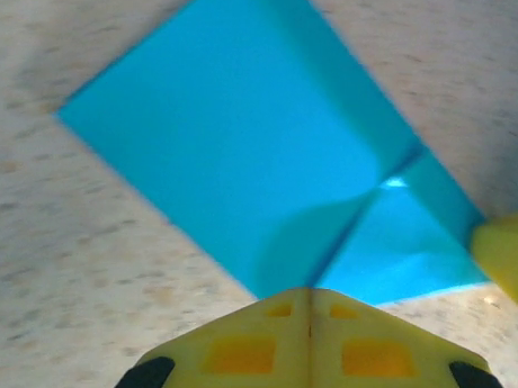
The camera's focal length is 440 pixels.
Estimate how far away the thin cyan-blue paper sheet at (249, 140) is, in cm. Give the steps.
Actual size ≈ 13.3 cm
Edges: (159, 28), (381, 303)
Size in the image = sqrt((381 - 159)^2 + (303 - 28)^2) = 353 px
Distance = focal length * actual size / size in the image = 440 * 13.3 / 353 = 16.6 cm
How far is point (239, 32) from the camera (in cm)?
16.0
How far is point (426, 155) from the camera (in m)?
0.196
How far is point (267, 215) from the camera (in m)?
0.159
